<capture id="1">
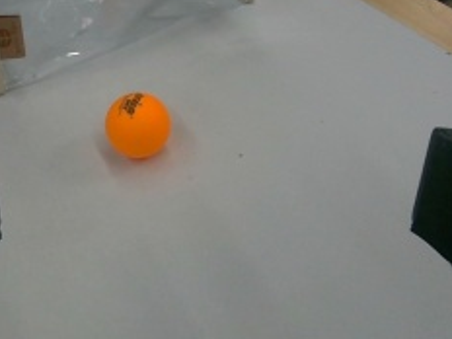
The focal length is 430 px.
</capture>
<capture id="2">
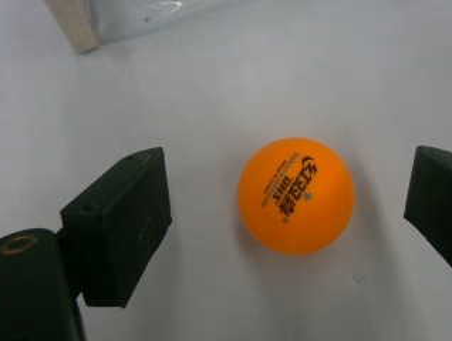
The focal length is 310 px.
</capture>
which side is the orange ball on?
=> right
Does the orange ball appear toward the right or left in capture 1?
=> left
